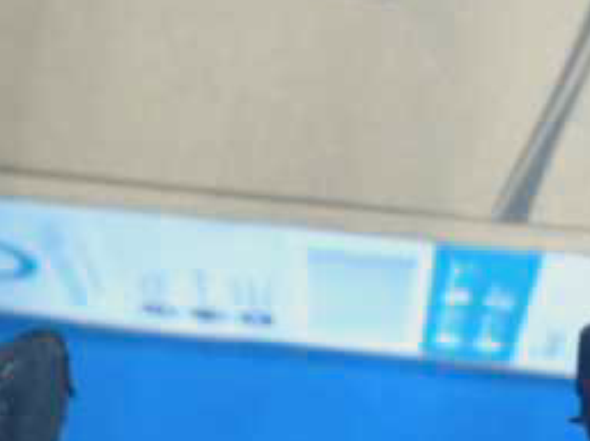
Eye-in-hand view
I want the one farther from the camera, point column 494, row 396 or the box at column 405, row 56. Point column 494, row 396
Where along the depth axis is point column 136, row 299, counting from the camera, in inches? 12.9 in
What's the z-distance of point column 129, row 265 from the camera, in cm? 30.9 cm
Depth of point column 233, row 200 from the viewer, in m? 0.285 m
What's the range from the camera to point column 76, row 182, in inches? 11.3 in
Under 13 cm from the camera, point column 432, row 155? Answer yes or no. No
